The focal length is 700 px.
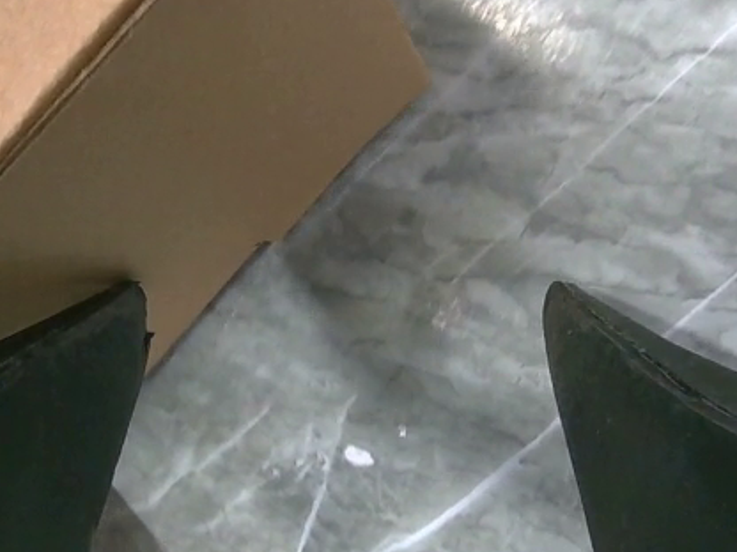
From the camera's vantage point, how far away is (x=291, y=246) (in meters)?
0.187

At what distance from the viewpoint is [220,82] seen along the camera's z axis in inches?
4.12

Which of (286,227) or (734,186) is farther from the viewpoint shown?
(286,227)

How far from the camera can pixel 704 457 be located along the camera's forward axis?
3.17 inches

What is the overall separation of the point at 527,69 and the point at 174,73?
9.2 cm

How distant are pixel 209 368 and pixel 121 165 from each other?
10.8 cm

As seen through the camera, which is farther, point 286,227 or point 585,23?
point 286,227

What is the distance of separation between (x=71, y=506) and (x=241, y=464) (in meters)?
0.091

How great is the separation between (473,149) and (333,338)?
6.2cm

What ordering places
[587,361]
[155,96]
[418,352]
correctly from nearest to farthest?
[155,96] < [587,361] < [418,352]

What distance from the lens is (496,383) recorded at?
0.173 meters

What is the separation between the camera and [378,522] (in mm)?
191

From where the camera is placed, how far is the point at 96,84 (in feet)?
0.281

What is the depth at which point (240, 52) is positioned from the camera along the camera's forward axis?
0.101m

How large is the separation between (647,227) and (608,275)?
0.045 ft

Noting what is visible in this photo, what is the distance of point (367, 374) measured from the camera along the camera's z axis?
18.5 cm

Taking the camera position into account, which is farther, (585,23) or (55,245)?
(585,23)

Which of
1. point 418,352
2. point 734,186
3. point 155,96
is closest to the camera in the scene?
point 155,96

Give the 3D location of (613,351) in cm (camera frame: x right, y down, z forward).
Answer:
(3.8, 1.1, 10.9)

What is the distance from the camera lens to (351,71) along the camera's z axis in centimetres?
13.3

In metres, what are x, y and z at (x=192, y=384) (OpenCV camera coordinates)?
(-0.051, 0.031, 0.206)

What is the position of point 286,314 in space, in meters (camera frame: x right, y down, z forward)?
(-0.022, 0.010, 0.191)

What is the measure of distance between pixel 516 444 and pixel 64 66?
135 mm
